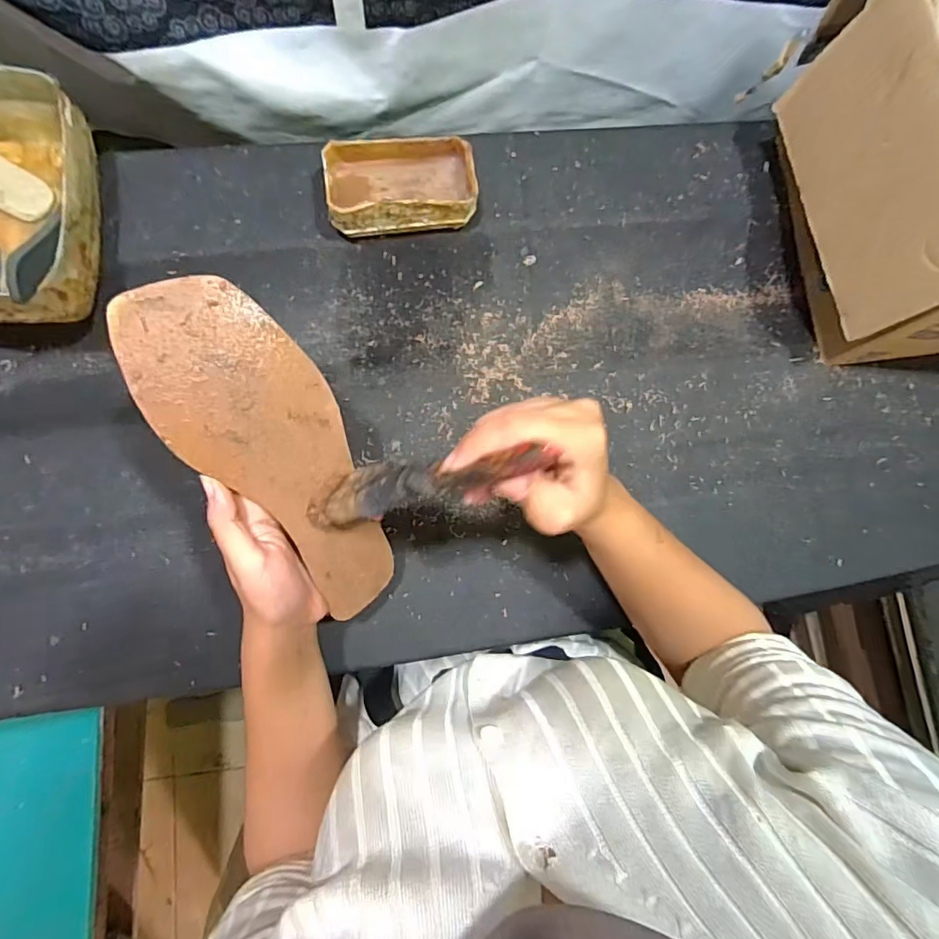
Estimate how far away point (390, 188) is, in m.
0.442
